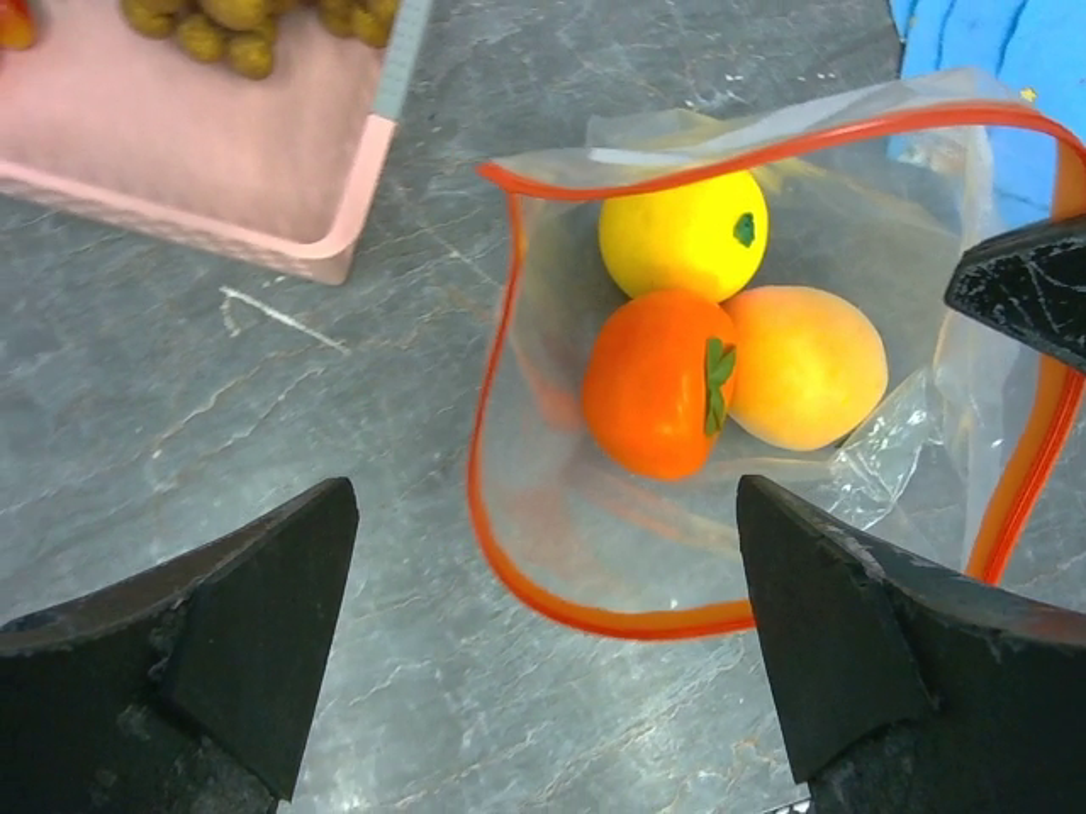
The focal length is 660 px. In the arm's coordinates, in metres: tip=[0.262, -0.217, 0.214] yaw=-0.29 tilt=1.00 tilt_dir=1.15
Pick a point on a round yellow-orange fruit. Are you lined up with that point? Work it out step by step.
Round yellow-orange fruit: at (811, 377)
Spot straight below the gripper: (473, 485)
Offset right in the image ≈ 0.148 m
Offset up in the image ≈ 0.047 m
Image right, in the arm's axes = (cos(yaw), sin(yaw)) = (cos(-0.29), sin(-0.29)) = (0.958, -0.286)
Image up, in the arm's axes = (-sin(yaw), cos(yaw)) = (0.286, 0.958)
Move = offset right × image right + offset up × image up = 0.148 × (0.958, -0.286) + 0.047 × (0.286, 0.958) = (0.155, 0.003) m
New position = tip + move = (0.262, -0.217) + (0.155, 0.003) = (0.417, -0.214) m
Distance to move = √(0.155² + 0.003²) = 0.155 m
Lined up (within 0.02 m)? 0.155 ≥ 0.02, so no
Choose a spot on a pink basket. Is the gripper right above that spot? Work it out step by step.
Pink basket: at (126, 134)
Spot straight below the gripper: (473, 485)
Offset right in the image ≈ -0.170 m
Offset up in the image ≈ 0.172 m
Image right, in the arm's axes = (cos(yaw), sin(yaw)) = (cos(-0.29), sin(-0.29)) = (0.958, -0.286)
Image up, in the arm's axes = (-sin(yaw), cos(yaw)) = (0.286, 0.958)
Move = offset right × image right + offset up × image up = -0.170 × (0.958, -0.286) + 0.172 × (0.286, 0.958) = (-0.114, 0.213) m
New position = tip + move = (0.262, -0.217) + (-0.114, 0.213) = (0.148, -0.004) m
Distance to move = √((-0.114)² + 0.213²) = 0.242 m
Lined up (within 0.02 m)? 0.242 ≥ 0.02, so no
